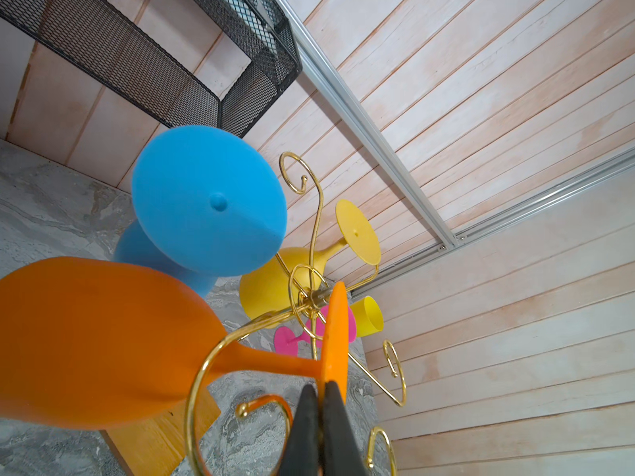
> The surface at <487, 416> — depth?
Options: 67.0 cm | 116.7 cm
67.0 cm
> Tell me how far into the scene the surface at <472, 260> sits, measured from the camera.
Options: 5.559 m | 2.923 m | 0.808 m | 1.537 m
0.808 m
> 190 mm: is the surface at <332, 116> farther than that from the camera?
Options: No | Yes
Yes
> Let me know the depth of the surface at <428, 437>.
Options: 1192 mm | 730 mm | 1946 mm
730 mm
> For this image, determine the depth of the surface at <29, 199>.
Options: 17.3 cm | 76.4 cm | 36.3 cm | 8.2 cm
36.3 cm
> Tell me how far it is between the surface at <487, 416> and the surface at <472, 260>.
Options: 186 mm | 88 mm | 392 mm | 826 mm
392 mm
